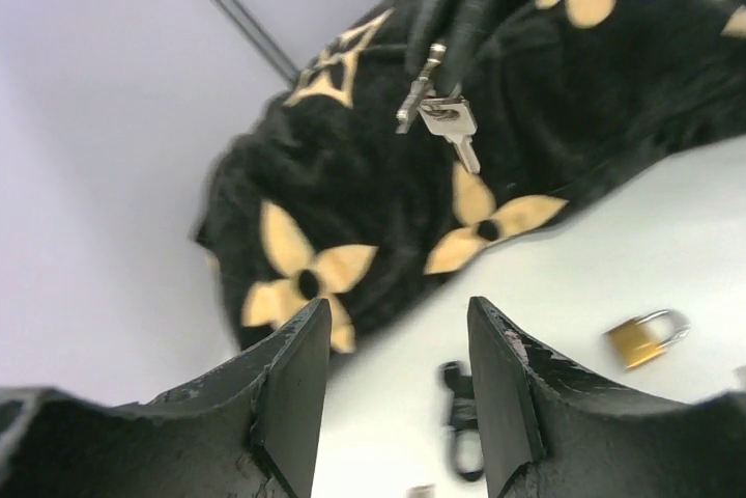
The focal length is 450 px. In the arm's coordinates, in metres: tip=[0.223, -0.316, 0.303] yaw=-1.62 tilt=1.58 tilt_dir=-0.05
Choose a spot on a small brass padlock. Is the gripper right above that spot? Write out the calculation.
Small brass padlock: at (635, 344)
Spot straight below the gripper: (617, 481)
Offset right in the picture ≈ 0.045 m
Offset up in the picture ≈ 0.095 m
Picture right, in the arm's axes = (cos(yaw), sin(yaw)) = (cos(-1.62), sin(-1.62)) = (-0.049, -0.999)
Picture up, in the arm's axes = (-sin(yaw), cos(yaw)) = (0.999, -0.049)
Move = offset right × picture right + offset up × picture up = 0.045 × (-0.049, -0.999) + 0.095 × (0.999, -0.049) = (0.093, -0.050) m
New position = tip + move = (0.223, -0.316) + (0.093, -0.050) = (0.316, -0.366) m
Length of the move = √(0.093² + (-0.050)²) = 0.106 m
Lined up (within 0.02 m)? 0.106 ≥ 0.02, so no
